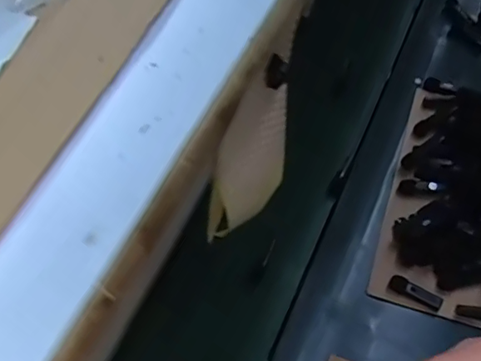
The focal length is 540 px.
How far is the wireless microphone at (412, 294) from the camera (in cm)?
65.0
